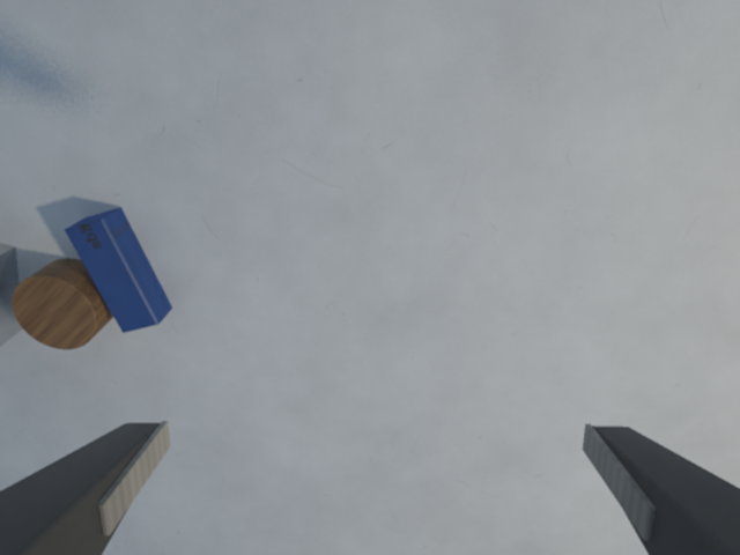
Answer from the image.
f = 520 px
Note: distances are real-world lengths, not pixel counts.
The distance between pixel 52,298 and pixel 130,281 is 3.9 centimetres.
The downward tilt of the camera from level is 64 deg.
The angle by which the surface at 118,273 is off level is 0 deg.
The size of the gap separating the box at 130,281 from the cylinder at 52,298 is 0.5 centimetres.
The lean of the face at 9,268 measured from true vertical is 0 deg.
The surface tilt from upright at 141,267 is 0 deg.
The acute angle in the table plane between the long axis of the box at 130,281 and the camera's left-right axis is 74 deg.
